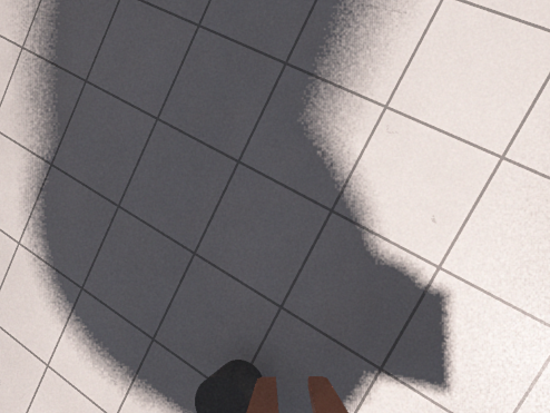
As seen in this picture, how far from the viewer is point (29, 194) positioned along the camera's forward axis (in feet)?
0.585

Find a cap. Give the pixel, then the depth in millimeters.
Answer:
(226, 396), 135 millimeters

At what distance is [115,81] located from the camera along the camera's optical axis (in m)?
0.167

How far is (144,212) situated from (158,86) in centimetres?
4.5

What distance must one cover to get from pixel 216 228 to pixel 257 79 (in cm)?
5.1

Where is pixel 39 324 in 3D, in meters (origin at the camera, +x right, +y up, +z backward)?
(-0.092, -0.046, -0.176)

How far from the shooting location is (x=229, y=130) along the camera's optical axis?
153 mm

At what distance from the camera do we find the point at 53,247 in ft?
0.573

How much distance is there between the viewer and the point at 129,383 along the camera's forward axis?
0.164m

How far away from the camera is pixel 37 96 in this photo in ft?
0.582

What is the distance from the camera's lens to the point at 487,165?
0.130m

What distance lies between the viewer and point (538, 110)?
127mm

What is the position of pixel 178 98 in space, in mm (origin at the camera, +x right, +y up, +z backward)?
(-34, 38, -159)
